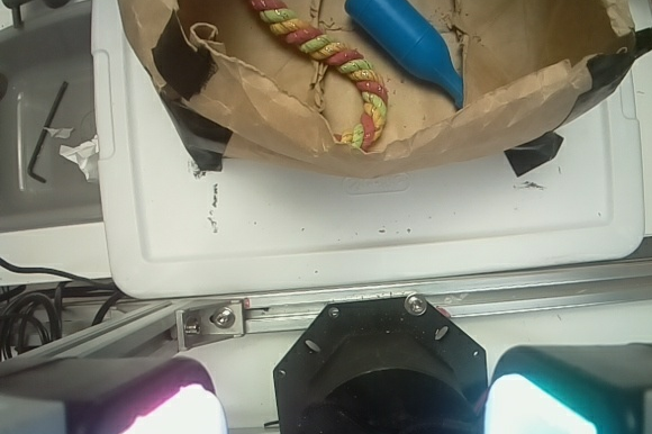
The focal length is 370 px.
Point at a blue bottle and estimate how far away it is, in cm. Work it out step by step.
Pixel: (376, 6)
Edges: (395, 58), (430, 24)
Apparent size = √((430 - 395)² + (58 - 24)²) = 49 px
Actual size ≈ 3.2 cm
Depth = focal length · actual size / apparent size = 370 · 3.2 / 49 = 24.2 cm
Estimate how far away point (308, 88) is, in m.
0.28
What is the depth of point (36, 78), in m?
0.41
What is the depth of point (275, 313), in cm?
29.7
